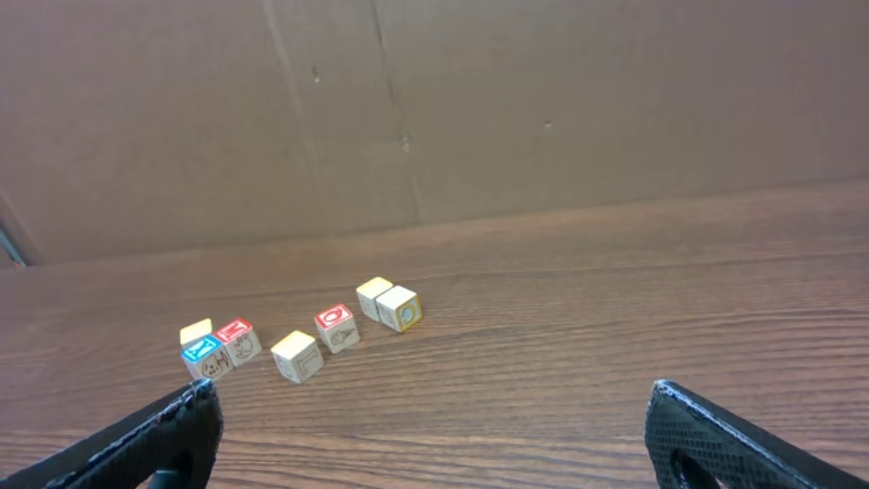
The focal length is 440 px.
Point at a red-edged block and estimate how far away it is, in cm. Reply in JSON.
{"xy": [336, 325], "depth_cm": 41.4}
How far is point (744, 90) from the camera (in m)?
0.515
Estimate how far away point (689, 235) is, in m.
0.494
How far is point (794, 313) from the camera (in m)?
0.356
